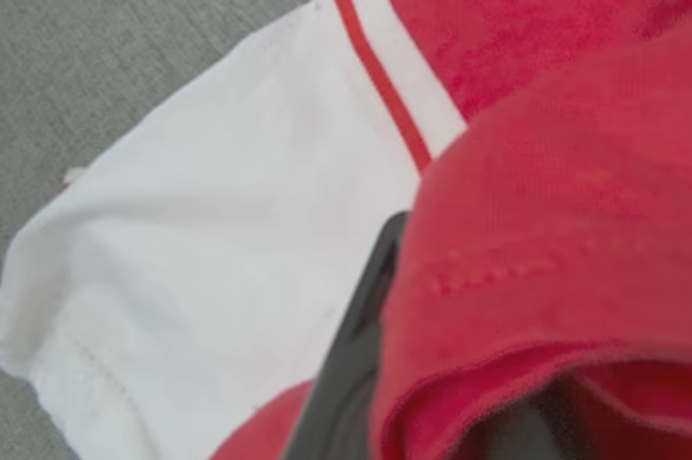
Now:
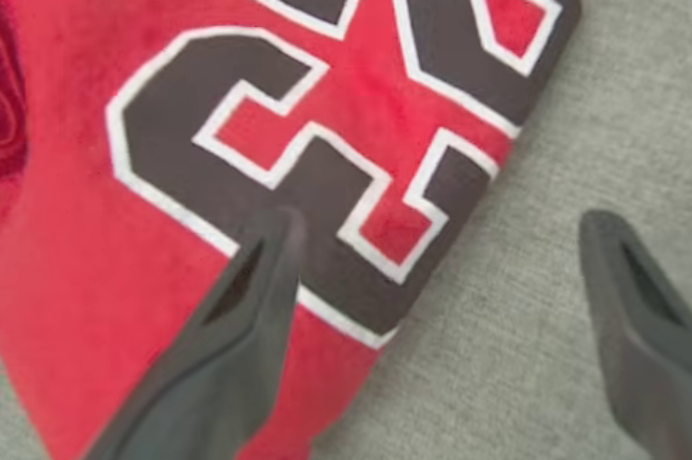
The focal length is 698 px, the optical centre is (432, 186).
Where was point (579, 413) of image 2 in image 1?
out of view
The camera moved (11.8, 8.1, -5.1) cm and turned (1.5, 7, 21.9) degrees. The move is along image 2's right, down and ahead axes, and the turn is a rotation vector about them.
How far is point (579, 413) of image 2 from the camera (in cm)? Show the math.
In image 1: out of view, so can't triangulate
Depth ≈ 14.7 cm
